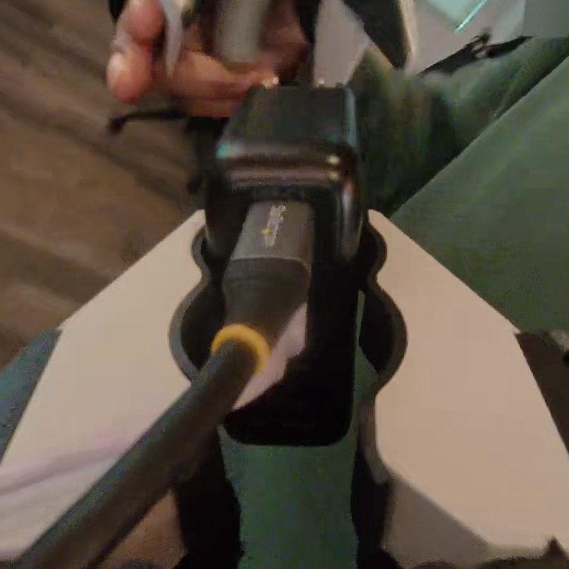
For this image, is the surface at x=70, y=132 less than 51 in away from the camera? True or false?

false

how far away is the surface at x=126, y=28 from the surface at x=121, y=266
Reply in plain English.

The distance is about 68.3 in.

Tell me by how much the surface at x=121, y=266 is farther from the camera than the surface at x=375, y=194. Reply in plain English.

About 58.2 in.

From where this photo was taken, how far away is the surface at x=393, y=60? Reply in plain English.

Estimated at 6.8 in.

